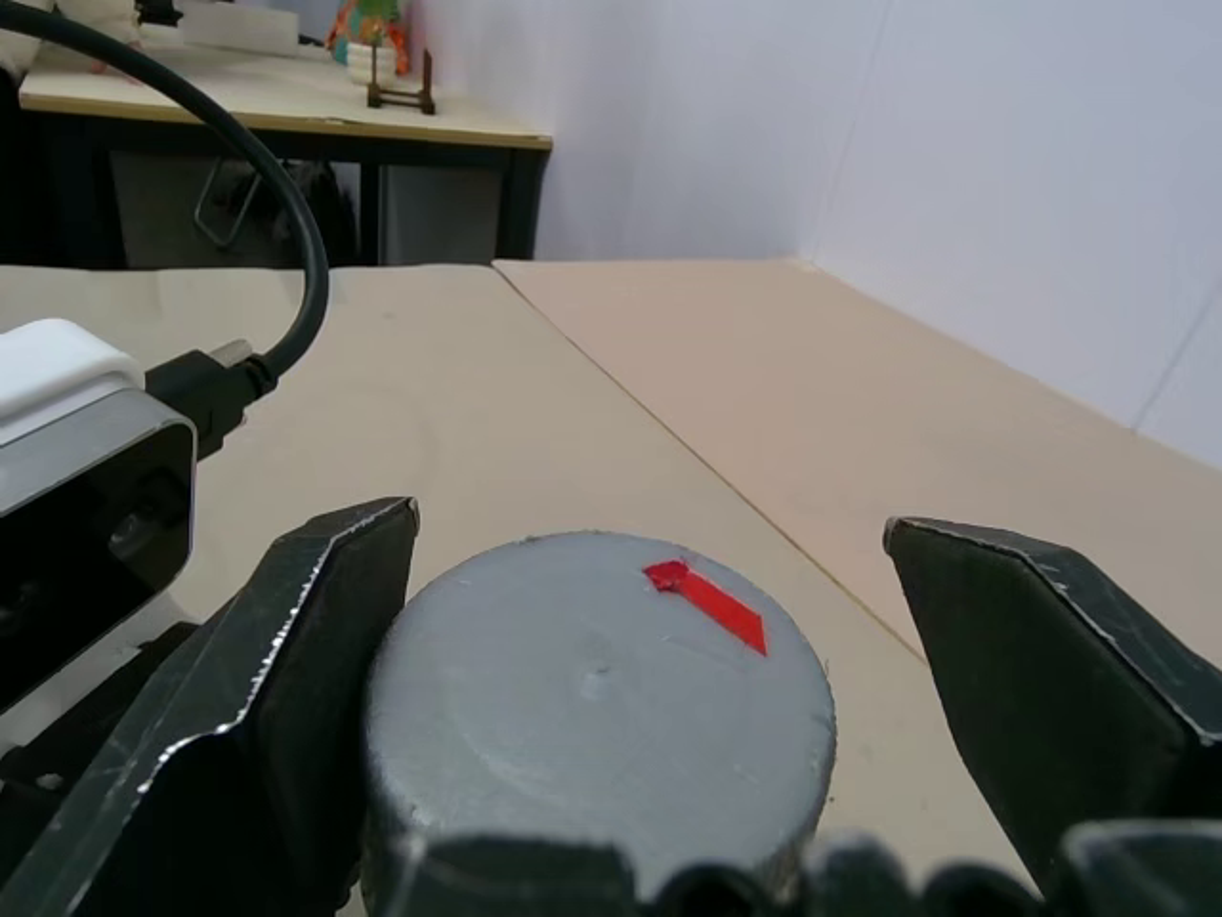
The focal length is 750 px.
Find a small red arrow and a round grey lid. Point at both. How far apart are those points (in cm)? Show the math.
Small red arrow: pixel (676, 577), depth ≈ 8.0 cm
Round grey lid: pixel (558, 698), depth ≈ 6.7 cm
Difference across the image ≈ 1.5 cm
Depth difference = 8.0 − 6.7 = 1.3 cm
Straight-line distance = √(difference across the image² + depth difference²) = √(1.5² + 1.3²) = 2.0 cm
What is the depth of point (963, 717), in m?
0.083
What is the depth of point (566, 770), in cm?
6.3
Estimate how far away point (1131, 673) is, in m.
0.061
